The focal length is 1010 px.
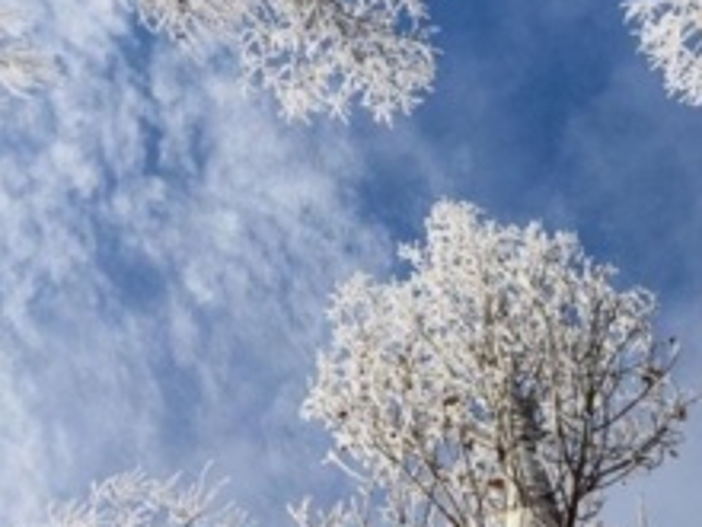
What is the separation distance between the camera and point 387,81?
509cm

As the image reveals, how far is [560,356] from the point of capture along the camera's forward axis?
5602 mm

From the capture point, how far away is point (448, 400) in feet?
18.6

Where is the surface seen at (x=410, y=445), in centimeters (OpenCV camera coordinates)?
(34, 99, 558)

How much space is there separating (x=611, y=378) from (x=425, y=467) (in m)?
1.11

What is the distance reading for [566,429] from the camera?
5.08 metres

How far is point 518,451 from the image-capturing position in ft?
17.5

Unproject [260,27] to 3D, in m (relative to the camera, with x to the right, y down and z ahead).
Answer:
(-0.39, -1.09, 4.86)

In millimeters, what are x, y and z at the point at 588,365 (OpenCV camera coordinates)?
(1310, 570, 5433)

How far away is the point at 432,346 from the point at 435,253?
144cm

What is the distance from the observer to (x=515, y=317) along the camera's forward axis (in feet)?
20.7

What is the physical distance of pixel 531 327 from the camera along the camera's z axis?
6.18 m

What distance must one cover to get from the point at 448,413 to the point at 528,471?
537 millimetres

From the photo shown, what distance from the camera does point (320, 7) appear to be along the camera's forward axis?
4738 millimetres

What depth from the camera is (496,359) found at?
597 cm
